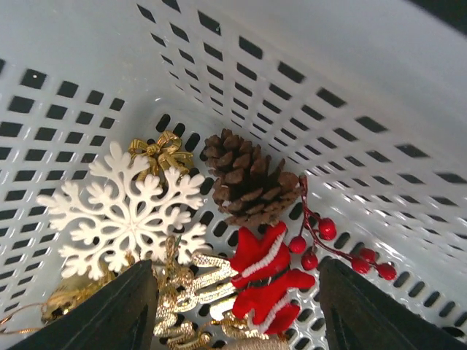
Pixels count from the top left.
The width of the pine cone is 3.1 centimeters.
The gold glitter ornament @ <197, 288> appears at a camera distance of 15.9 centimeters.
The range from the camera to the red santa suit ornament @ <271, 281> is 14.1 centimeters.
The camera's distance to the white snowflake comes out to 14.3 centimeters.
